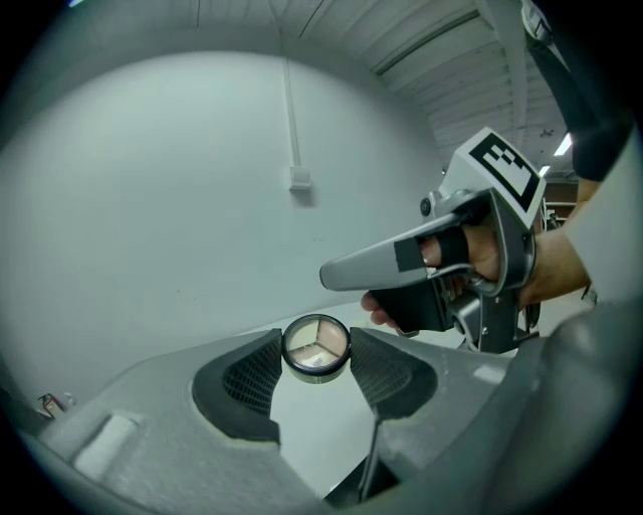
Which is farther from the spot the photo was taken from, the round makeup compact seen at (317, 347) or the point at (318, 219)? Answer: the point at (318, 219)
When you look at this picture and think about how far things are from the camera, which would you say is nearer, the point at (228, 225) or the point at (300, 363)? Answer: the point at (300, 363)
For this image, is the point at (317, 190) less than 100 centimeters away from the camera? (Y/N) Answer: Y
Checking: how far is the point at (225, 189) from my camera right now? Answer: 48.0 centimeters
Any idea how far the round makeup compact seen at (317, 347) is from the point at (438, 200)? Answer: 15.7 centimeters
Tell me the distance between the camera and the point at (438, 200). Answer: 11.2 centimeters
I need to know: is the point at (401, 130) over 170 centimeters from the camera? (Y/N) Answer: N
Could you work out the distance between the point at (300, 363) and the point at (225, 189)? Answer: 60.5 centimeters
